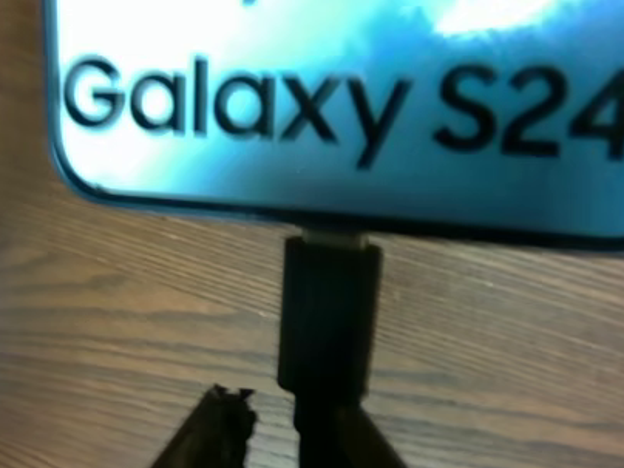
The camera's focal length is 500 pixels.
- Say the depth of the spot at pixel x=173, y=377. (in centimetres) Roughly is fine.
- approx. 27 cm
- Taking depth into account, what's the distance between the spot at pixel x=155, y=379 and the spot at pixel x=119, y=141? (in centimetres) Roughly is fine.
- approx. 24 cm
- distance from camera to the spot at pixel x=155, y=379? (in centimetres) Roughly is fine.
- approx. 27 cm
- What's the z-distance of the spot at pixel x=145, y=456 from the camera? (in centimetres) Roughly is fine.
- approx. 28 cm
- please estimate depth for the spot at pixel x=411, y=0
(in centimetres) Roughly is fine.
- approx. 5 cm
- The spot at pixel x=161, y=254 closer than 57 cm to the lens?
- yes
